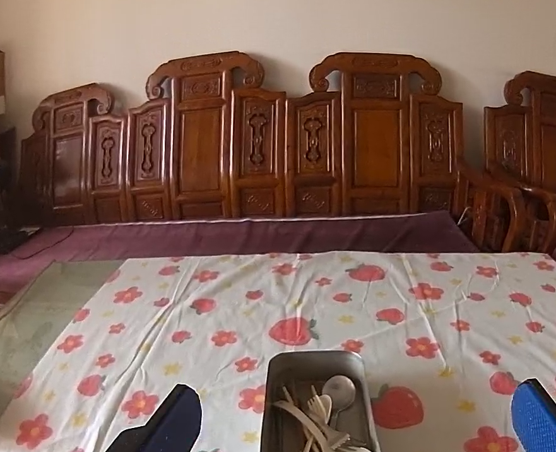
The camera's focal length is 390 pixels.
<question>Tell me how far into the scene the carved wooden bench at pixel (293, 164) sits, measured from the camera. (Unit: feet)</question>
<answer>Roughly 5.0ft.</answer>
<question>How far does point (127, 188) lie from the point of view of this shot (feet)?</question>
<answer>Roughly 5.4ft.</answer>
<question>Need depth of point (103, 35) from the camera. (Unit: feet)</question>
<answer>Roughly 5.1ft.</answer>
<question>How far off is point (197, 309) from whoever took this picture (feet)?</question>
<answer>Roughly 2.3ft.</answer>
<question>What's the distance from my viewpoint to point (152, 260) (feet)?</question>
<answer>Roughly 3.1ft.</answer>
<question>Which object, point (542, 248) or point (508, 148), has more distance to the camera?</question>
<answer>Point (508, 148).</answer>
<question>Let me know the depth of point (503, 11). (Unit: feet)</question>
<answer>Roughly 4.2ft.</answer>
